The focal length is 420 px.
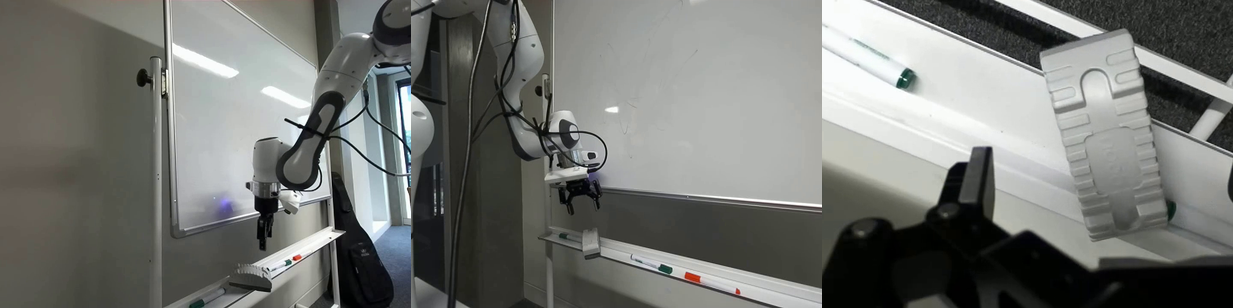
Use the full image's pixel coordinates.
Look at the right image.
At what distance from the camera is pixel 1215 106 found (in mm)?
973

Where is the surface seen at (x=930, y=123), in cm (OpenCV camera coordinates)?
(-6.9, -2.2, 30.4)

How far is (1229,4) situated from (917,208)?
843 millimetres

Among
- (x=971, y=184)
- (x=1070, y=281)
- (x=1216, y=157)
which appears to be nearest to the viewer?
(x=1070, y=281)

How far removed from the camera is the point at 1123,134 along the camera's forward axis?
23.1cm

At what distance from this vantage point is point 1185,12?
36.02 inches

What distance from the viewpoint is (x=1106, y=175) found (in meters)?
0.24

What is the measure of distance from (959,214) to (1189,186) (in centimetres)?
21.4

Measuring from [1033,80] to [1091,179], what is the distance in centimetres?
8.2

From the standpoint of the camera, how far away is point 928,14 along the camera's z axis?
3.143 ft

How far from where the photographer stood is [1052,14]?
2.595 ft

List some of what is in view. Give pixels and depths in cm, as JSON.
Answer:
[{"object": "duster", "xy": [1108, 141], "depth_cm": 23.3}]

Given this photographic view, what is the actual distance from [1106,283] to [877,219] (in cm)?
6.6

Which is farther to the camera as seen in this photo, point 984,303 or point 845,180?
point 845,180

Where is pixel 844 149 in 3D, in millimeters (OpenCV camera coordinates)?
(-139, -4, 324)

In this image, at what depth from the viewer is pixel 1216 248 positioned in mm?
303

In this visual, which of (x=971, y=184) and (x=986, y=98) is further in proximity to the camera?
(x=986, y=98)

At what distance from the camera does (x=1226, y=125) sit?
1.02 meters
